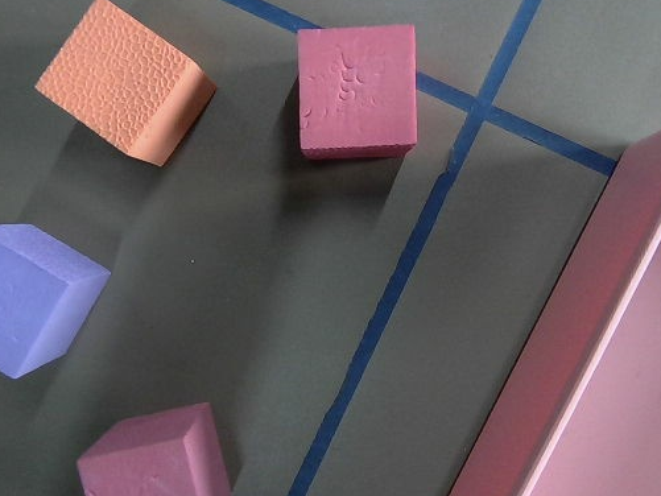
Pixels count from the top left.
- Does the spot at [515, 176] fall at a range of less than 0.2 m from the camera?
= nope
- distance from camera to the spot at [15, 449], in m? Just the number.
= 0.383
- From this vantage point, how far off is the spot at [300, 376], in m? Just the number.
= 0.375
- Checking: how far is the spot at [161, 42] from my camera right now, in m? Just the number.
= 0.310
